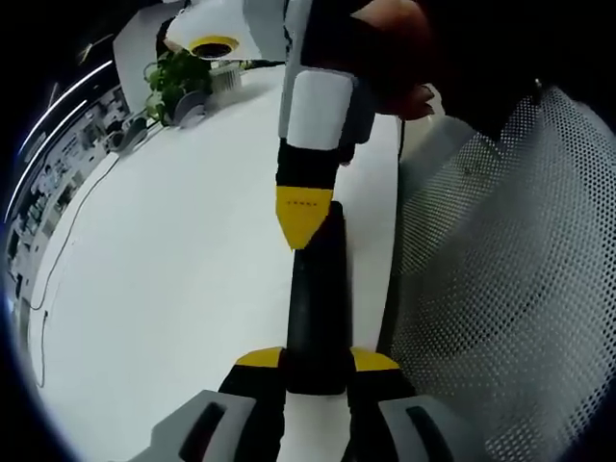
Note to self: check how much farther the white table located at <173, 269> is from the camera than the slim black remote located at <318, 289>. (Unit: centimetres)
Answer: about 2.3 cm
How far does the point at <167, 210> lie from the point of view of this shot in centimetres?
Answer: about 20.1 cm
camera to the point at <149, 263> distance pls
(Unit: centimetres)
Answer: about 16.1 cm
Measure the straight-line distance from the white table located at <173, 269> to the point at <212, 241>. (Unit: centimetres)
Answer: about 4.9 cm
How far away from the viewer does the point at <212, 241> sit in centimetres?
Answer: about 17.3 cm
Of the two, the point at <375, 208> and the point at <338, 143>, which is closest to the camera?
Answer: the point at <338, 143>
